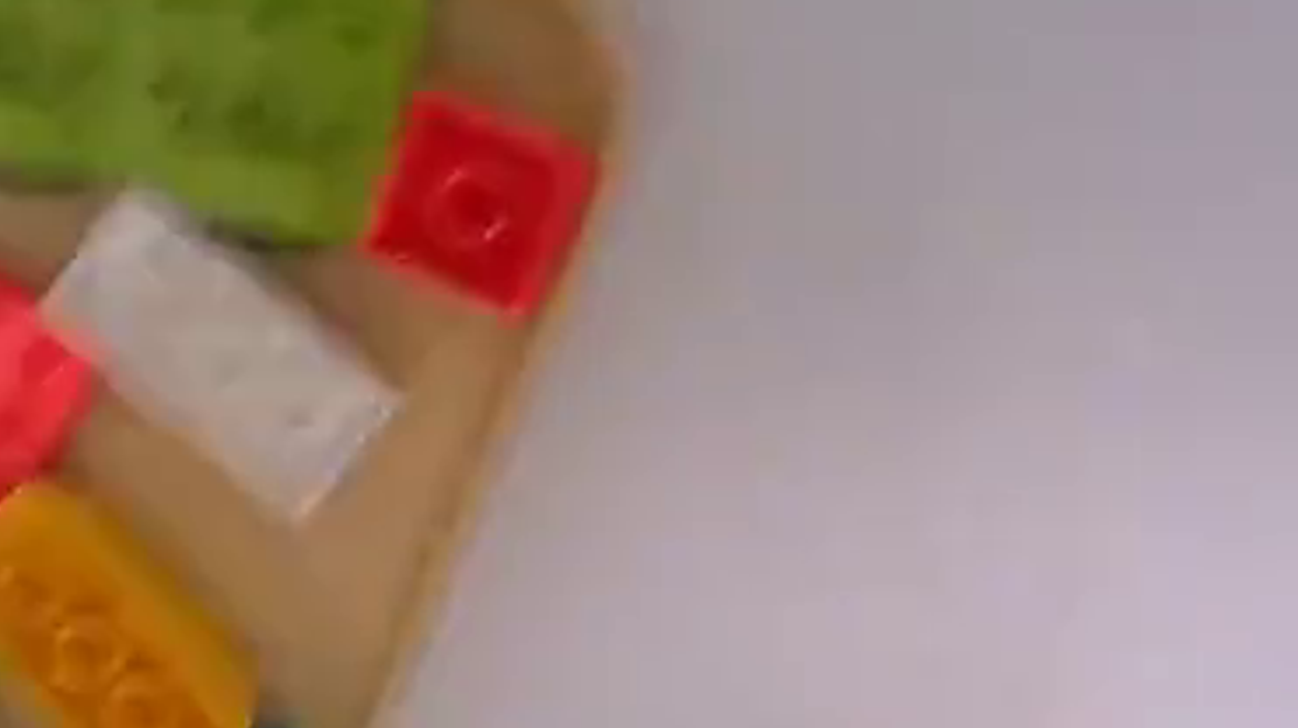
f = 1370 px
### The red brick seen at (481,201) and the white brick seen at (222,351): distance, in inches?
roughly 2.4 inches

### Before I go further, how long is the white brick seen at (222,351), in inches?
roughly 2.6 inches

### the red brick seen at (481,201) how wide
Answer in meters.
roughly 0.034 meters

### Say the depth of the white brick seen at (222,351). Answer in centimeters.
roughly 26.2 centimeters

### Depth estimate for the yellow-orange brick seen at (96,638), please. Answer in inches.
roughly 10.6 inches

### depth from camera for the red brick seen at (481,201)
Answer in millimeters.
roughly 243 millimeters

